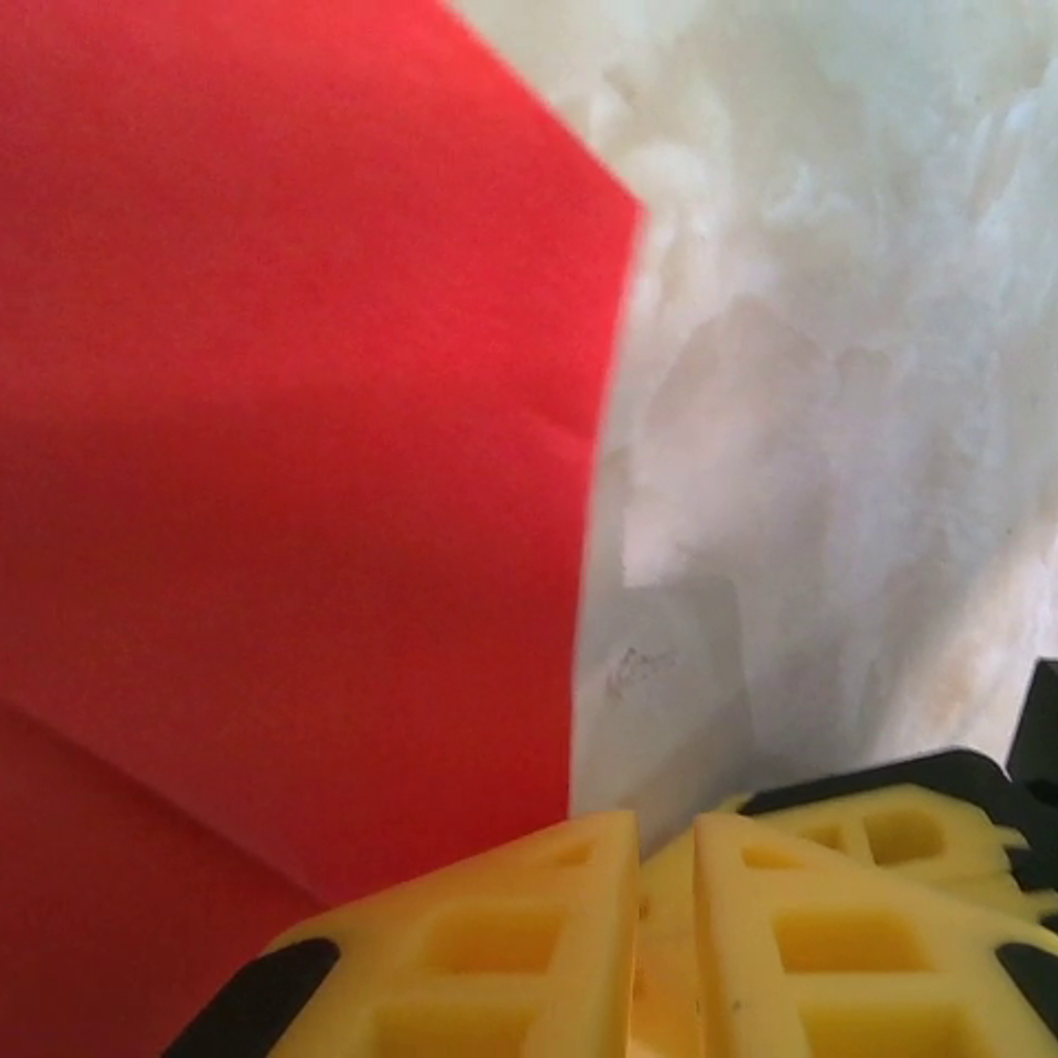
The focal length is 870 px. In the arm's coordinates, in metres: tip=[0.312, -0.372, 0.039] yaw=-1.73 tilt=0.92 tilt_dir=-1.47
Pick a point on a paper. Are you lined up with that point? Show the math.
Paper: at (281, 441)
Spot straight below the gripper: (525, 784)
Offset right in the picture ≈ -0.027 m
Offset up in the picture ≈ 0.045 m
Picture right, in the arm's axes = (cos(yaw), sin(yaw)) = (cos(-1.73), sin(-1.73)) = (-0.159, -0.987)
Picture up, in the arm's axes = (-sin(yaw), cos(yaw)) = (0.987, -0.159)
Move = offset right × picture right + offset up × picture up = -0.027 × (-0.159, -0.987) + 0.045 × (0.987, -0.159) = (0.049, 0.019) m
Goal = tip + move = (0.312, -0.372) + (0.049, 0.019) = (0.361, -0.353) m
Length of the move = √(0.049² + 0.019²) = 0.053 m
Lined up (within 0.02 m)? 0.053 ≥ 0.02, so no
